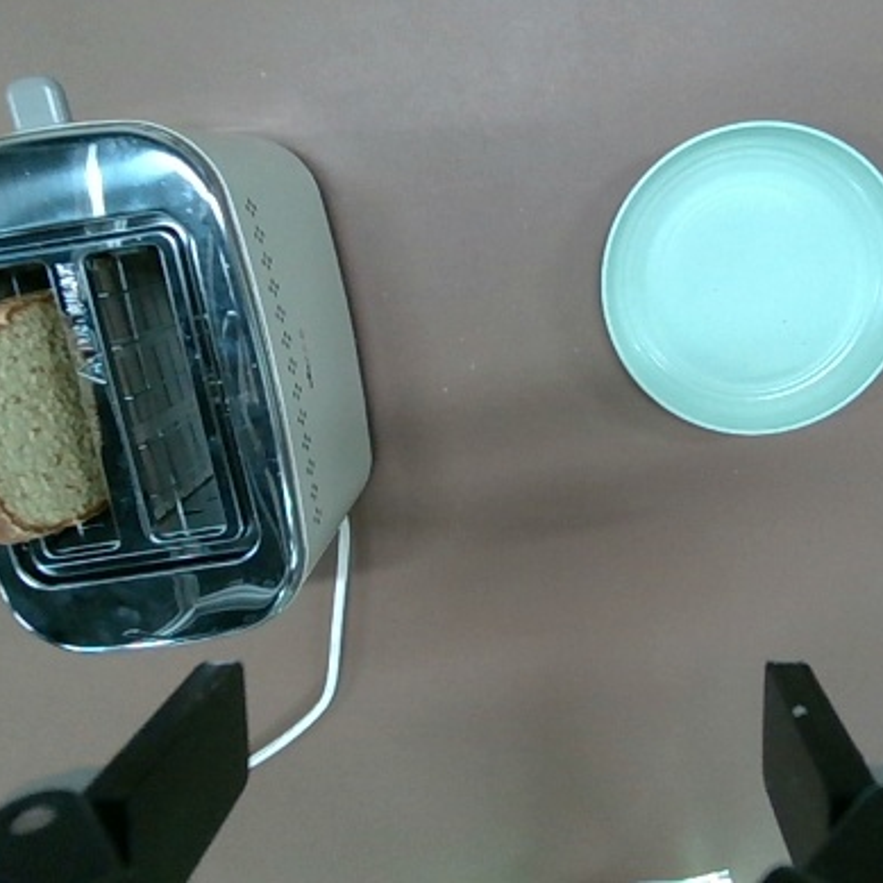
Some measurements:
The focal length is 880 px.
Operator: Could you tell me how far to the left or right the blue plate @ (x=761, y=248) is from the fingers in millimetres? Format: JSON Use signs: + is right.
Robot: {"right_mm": 137}
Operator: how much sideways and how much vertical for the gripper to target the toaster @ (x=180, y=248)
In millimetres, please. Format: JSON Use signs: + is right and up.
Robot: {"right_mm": -161, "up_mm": 86}
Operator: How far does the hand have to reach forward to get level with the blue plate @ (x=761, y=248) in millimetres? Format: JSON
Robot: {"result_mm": 414}
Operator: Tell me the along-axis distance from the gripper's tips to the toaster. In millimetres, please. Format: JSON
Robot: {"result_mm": 235}
